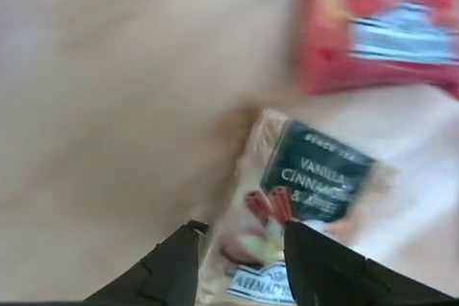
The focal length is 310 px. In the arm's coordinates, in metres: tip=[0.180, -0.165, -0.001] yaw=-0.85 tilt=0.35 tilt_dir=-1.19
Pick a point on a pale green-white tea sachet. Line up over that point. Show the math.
Pale green-white tea sachet: at (304, 211)
Going straight down, the gripper lands at: (237, 228)
Offset right in the picture ≈ 0.027 m
Offset up in the picture ≈ 0.002 m
Picture right, in the arm's axes = (cos(yaw), sin(yaw)) = (cos(-0.85), sin(-0.85)) = (0.660, -0.751)
Picture up, in the arm's axes = (-sin(yaw), cos(yaw)) = (0.751, 0.660)
Move = offset right × picture right + offset up × picture up = 0.027 × (0.660, -0.751) + 0.002 × (0.751, 0.660) = (0.019, -0.019) m
Target = tip + move = (0.180, -0.165) + (0.019, -0.019) = (0.199, -0.184) m
Distance to move = √(0.019² + (-0.019)²) = 0.027 m
Lined up before moving (within 0.02 m)? 0.027 ≥ 0.02, so no
